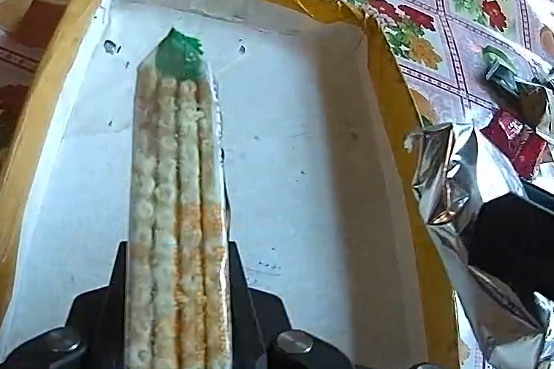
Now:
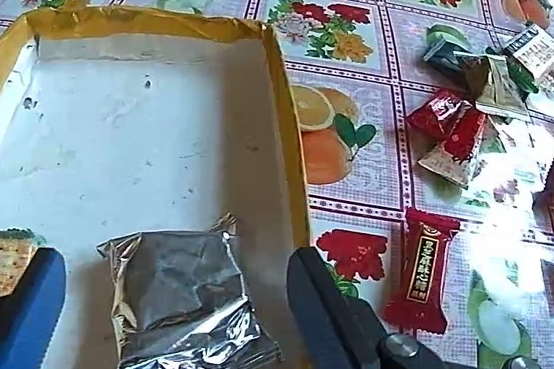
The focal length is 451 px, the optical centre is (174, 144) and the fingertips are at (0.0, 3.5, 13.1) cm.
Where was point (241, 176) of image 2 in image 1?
[346, 164]
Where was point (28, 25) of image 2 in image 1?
out of view
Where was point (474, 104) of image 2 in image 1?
[534, 129]
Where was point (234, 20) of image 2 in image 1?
[338, 2]
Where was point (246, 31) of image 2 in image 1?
[347, 15]
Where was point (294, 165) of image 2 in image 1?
[409, 163]
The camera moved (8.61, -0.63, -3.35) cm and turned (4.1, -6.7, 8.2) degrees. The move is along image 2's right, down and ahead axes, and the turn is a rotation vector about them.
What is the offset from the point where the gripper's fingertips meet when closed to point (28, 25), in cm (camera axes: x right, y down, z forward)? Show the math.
Match in image 1: out of view, so can't triangulate
Depth by eye ≈ 30.1 cm
Right of the camera ≈ -10.4 cm
Down from the camera ≈ -8.5 cm
Offset = (right, down, depth) - fingertips = (-10.4, -8.5, 30.1) - (0.0, 3.5, 13.1) = (-10.4, -12.0, 17.0) cm
Between the fingers? no
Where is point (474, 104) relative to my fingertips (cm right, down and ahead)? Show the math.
Match in image 1: (534, 129)
Lens distortion: too large to triangulate
Depth by eye ≈ 25.7 cm
Right of the camera ≈ 20.5 cm
Down from the camera ≈ -2.8 cm
Offset = (right, down, depth) - fingertips = (20.5, -2.8, 25.7) - (0.0, 3.5, 13.1) = (20.5, -6.3, 12.6) cm
Between the fingers? no
